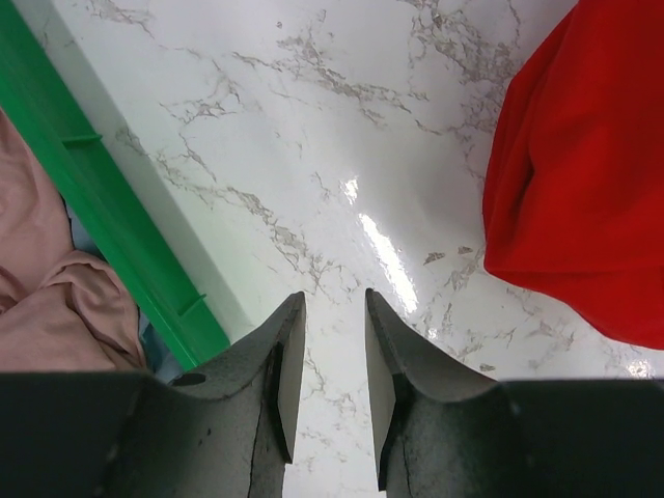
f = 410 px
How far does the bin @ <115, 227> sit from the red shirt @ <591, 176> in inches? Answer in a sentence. They're about 9.5 inches apart.
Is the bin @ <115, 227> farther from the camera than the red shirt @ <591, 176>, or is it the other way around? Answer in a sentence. The bin is farther.
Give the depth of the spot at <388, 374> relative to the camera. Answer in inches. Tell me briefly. About 3.2 inches from the camera.
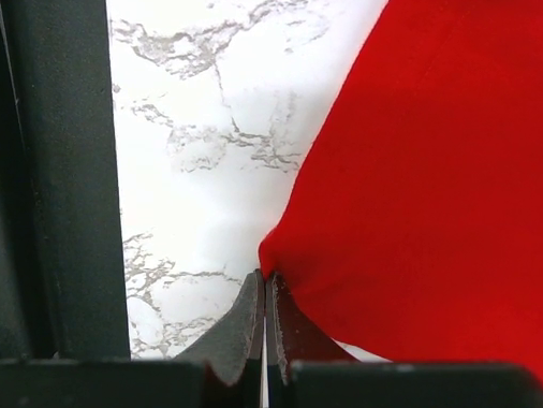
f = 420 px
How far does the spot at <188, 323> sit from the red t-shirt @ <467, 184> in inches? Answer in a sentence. They're about 4.4 inches apart.
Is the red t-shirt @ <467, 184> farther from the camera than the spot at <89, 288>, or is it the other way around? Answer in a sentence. The spot at <89, 288> is farther.
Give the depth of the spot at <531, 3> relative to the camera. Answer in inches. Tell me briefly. About 4.4 inches from the camera.
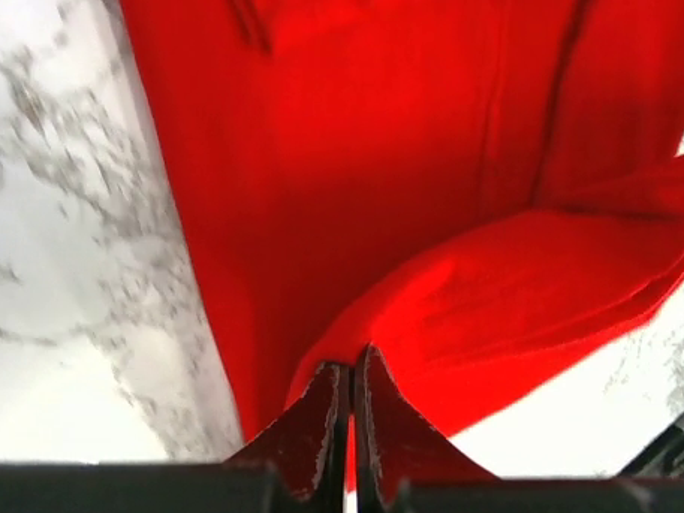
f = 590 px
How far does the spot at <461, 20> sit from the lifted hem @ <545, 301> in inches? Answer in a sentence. They're about 3.6 inches apart.
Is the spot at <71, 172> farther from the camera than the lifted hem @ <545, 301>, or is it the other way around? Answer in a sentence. The lifted hem @ <545, 301> is farther.
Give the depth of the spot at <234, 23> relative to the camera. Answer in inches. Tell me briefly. About 5.7 inches from the camera.
